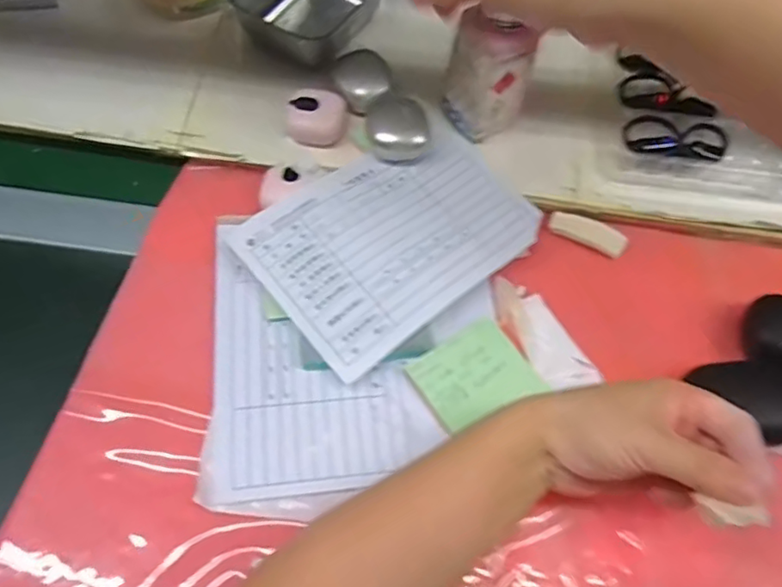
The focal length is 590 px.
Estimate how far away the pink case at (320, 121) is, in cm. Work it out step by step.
Opposite edges: (285, 118), (348, 118)
Actual span ≈ 5.3 cm
Span in the image = 348 - 285 = 63 px
Depth = focal length · actual span / span in the image = 590 · 5.3 / 63 = 49.6 cm
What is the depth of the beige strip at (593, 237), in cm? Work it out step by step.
Opposite edges: (550, 215), (626, 248)
Actual span ≈ 6.8 cm
Span in the image = √((626 - 550)² + (248 - 215)²) = 83 px
Depth = focal length · actual span / span in the image = 590 · 6.8 / 83 = 48.3 cm
